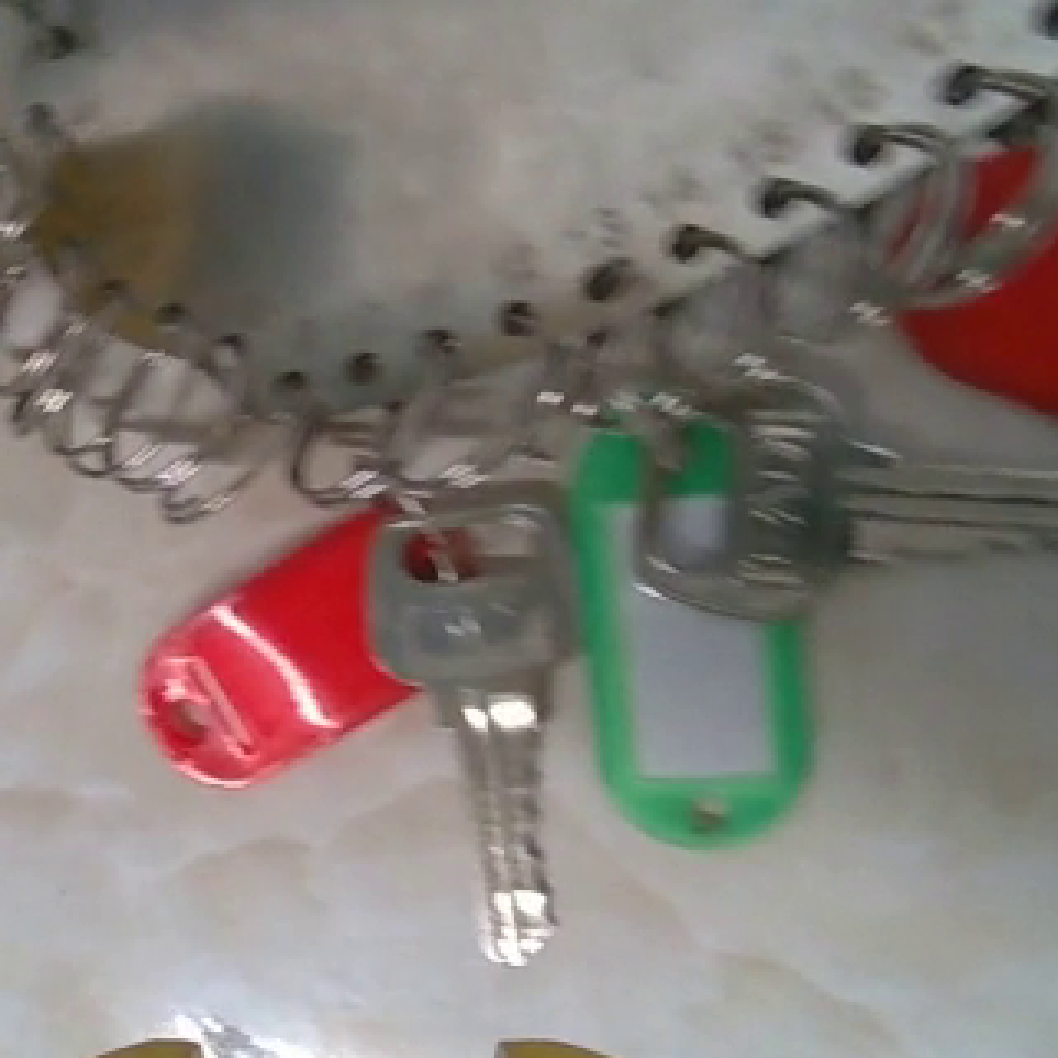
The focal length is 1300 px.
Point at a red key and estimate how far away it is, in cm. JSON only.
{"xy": [265, 674], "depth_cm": 15.8}
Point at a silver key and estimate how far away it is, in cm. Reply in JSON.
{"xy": [486, 631], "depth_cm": 15.0}
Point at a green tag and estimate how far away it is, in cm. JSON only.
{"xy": [697, 697], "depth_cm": 13.9}
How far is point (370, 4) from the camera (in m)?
0.153
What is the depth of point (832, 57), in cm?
13.0
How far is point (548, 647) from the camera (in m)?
0.147
